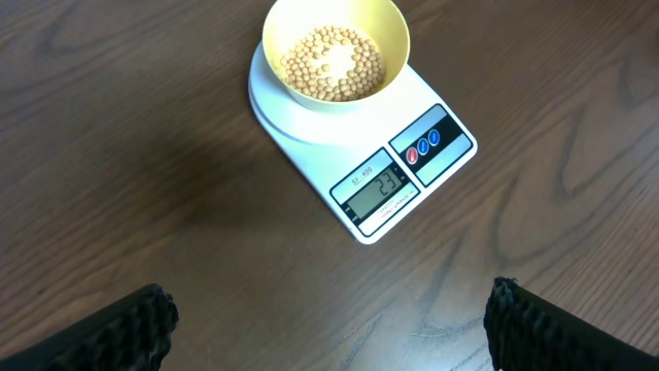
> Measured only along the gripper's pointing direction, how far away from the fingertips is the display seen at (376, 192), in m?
Moving straight along its axis, the tool tip reaches the level of the display seen at (376, 192) after 0.200m.
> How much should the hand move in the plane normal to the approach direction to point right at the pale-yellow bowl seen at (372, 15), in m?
To line the gripper up with the pale-yellow bowl seen at (372, 15) in its own frame, it should move 0.036m right and 0.077m up.
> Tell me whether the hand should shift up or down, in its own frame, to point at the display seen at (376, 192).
In the gripper's own frame, pointing straight at the display seen at (376, 192) requires the gripper to move down.
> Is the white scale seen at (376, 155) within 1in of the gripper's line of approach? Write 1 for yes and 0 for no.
0
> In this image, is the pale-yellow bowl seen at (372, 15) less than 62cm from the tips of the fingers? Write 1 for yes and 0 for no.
1
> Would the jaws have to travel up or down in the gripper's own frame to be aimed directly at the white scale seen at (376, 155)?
In the gripper frame, pointing straight at the white scale seen at (376, 155) requires the gripper to move down.
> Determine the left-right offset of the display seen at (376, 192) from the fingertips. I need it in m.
Centering the tool tip on the display seen at (376, 192) calls for a sideways translation of 0.040m right.
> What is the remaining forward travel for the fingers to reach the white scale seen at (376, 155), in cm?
The remaining forward travel before the fingers are even with the white scale seen at (376, 155) is 22.0cm.
